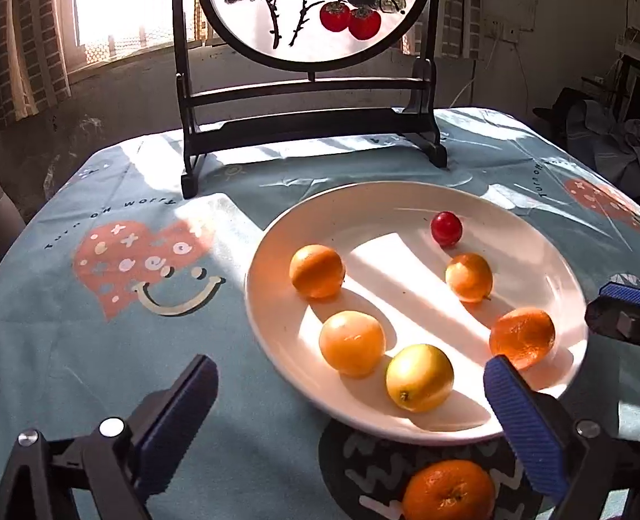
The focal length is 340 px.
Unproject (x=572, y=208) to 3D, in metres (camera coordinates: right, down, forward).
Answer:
(0.316, -0.067, 0.342)

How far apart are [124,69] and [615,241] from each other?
1.233 m

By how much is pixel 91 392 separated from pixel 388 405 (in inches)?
8.00

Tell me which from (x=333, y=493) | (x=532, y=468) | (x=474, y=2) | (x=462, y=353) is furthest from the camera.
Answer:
(x=474, y=2)

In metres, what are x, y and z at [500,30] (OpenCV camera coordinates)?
(0.647, -0.858, 0.919)

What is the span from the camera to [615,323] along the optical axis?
11.3cm

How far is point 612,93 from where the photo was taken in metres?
0.933

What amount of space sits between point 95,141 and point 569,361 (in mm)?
1150

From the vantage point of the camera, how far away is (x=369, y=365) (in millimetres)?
190

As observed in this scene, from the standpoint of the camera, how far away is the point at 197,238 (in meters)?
0.321

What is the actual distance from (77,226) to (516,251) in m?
0.481

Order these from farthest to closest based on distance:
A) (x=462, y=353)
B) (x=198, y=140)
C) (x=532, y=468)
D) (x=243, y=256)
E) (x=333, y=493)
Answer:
(x=198, y=140), (x=243, y=256), (x=462, y=353), (x=333, y=493), (x=532, y=468)

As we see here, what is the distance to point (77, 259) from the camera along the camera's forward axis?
28.6cm

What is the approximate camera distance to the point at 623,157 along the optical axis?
71.5 centimetres

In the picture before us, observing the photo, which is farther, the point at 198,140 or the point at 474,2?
the point at 474,2

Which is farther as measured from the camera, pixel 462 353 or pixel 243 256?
pixel 243 256

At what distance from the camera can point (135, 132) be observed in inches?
36.92

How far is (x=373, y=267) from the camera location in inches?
10.99

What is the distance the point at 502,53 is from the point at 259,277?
128.2 centimetres

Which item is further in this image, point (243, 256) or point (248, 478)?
point (243, 256)

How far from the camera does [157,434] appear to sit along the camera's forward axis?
72 millimetres

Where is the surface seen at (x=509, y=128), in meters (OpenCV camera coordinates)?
(0.369, -0.263, 0.563)

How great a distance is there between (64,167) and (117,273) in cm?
84.4
